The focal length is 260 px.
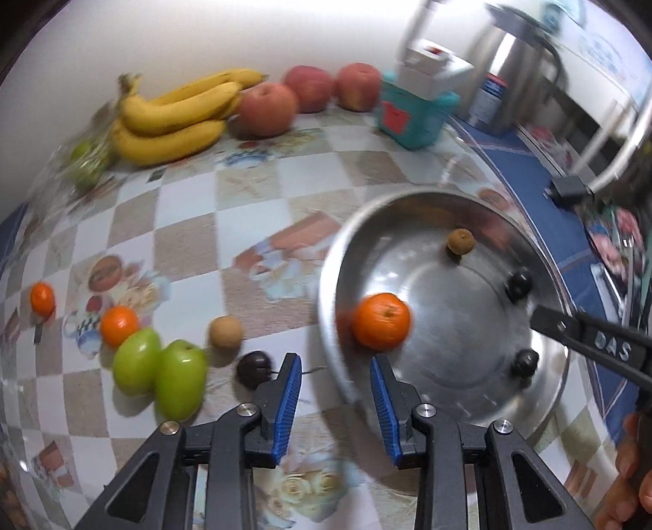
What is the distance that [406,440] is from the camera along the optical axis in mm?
62

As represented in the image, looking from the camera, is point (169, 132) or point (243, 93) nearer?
point (169, 132)

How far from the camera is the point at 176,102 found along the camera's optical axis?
0.764 feet

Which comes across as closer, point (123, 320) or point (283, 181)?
point (123, 320)

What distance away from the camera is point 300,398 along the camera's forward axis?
0.527 ft

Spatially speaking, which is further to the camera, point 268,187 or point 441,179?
point 441,179

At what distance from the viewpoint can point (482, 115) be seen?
0.35 metres

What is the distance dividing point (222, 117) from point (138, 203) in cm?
15.1

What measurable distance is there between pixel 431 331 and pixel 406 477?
11.5cm

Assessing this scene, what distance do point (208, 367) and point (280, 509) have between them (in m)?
0.12

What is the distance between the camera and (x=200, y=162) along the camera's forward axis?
0.866 feet

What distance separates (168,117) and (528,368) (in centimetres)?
44.2

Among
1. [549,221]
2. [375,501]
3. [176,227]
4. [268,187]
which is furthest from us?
[549,221]

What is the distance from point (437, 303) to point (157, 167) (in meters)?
0.34

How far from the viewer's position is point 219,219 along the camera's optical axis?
0.736ft

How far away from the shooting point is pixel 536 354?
16.1 cm

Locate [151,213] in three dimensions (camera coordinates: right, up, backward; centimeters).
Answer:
(-18.0, 5.8, -22.5)

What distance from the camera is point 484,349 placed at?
0.604 ft

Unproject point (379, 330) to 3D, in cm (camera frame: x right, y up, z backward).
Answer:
(3.4, -4.0, -15.7)

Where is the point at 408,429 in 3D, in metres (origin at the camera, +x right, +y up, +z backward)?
(0.025, -0.049, -0.066)

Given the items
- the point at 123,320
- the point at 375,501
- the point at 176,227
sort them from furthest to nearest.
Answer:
the point at 176,227
the point at 123,320
the point at 375,501

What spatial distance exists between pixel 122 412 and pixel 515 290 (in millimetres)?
361

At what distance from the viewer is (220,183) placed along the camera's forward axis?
0.809 ft
